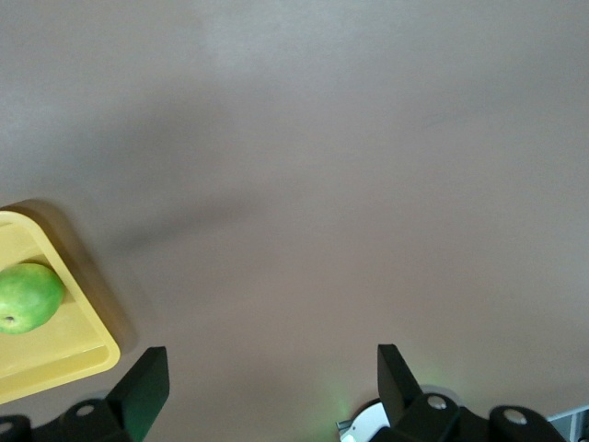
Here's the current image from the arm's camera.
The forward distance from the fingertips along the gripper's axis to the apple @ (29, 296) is 249 mm.
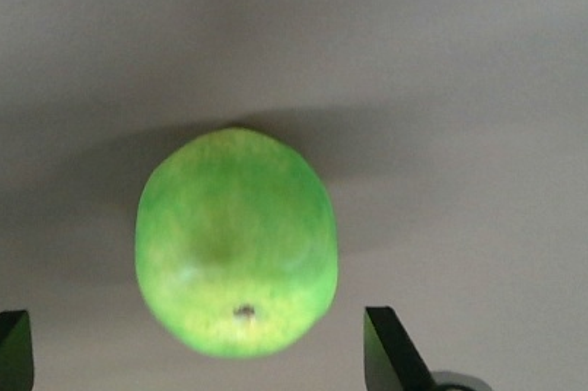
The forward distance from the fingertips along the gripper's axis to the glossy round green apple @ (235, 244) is 28 mm.
